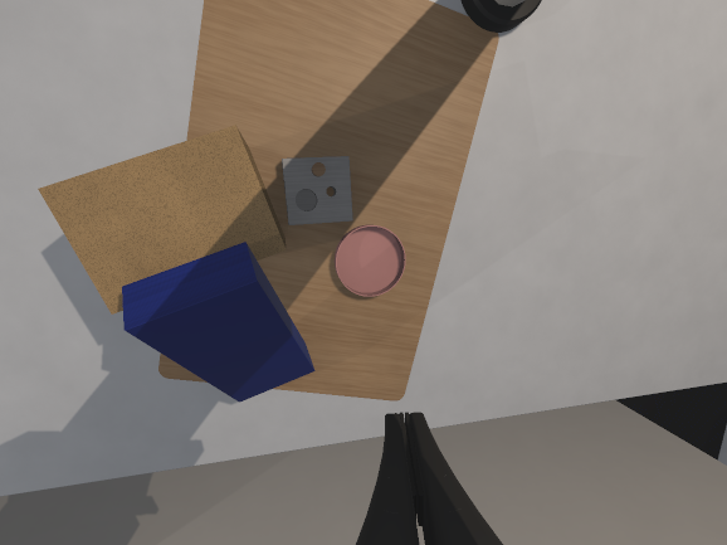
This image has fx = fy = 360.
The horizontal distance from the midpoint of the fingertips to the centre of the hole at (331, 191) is 3.6 inches.
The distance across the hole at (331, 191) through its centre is 0.4 inches.
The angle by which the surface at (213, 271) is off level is 47°.
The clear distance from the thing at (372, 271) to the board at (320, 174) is 0.4 inches.
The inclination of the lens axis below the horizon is 74°.
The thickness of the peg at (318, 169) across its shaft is 0.5 inches.
